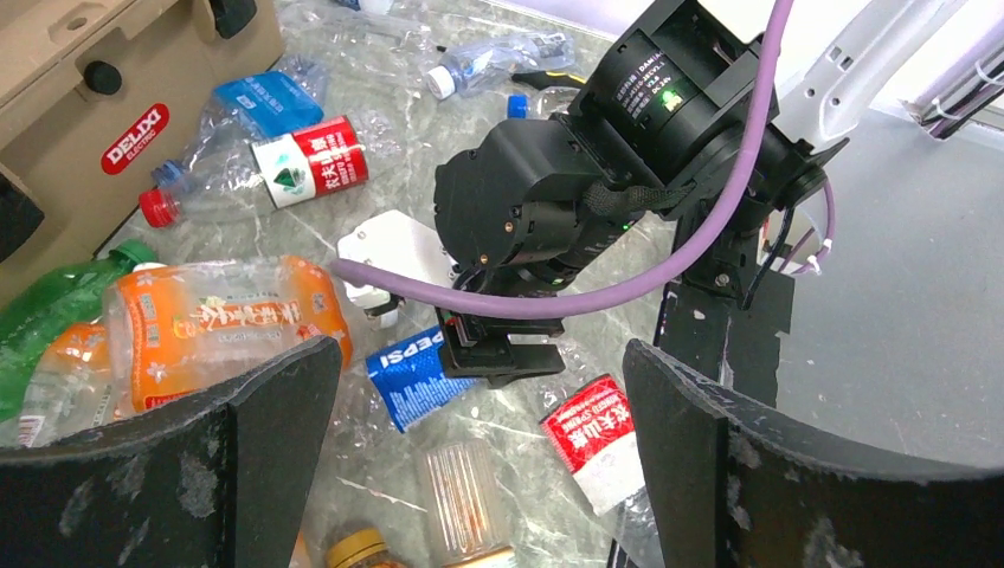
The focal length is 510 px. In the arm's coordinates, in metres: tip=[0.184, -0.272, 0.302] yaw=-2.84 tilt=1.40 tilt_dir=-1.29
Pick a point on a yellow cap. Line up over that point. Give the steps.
Yellow cap: pixel (364, 544)
Where the gripper would land: (460, 478)
Error right in the picture ~ -0.061 m
Error up in the picture ~ -0.043 m
Picture right, in the arm's axes = (cos(yaw), sin(yaw)) = (cos(-2.84), sin(-2.84)) = (-0.955, -0.297)
Picture up, in the arm's axes = (-sin(yaw), cos(yaw)) = (0.297, -0.955)
Move = error right * picture right + error up * picture up = -0.061 * (-0.955, -0.297) + (-0.043) * (0.297, -0.955) = (0.045, 0.059) m
New position = tip + move = (0.184, -0.272) + (0.045, 0.059) = (0.229, -0.213) m
Length of the move = sqrt(0.045**2 + 0.059**2) = 0.074 m
Lined up before the move (within 0.02 m)? 0.074 >= 0.02, so no
